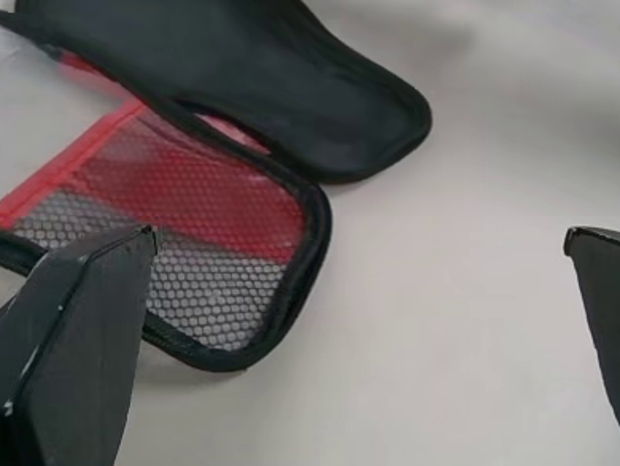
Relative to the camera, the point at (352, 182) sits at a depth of 28.9 centimetres.
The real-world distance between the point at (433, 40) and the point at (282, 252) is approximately 21.2 centimetres.
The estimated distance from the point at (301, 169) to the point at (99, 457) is 21.9 centimetres.
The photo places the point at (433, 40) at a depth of 38.4 centimetres.
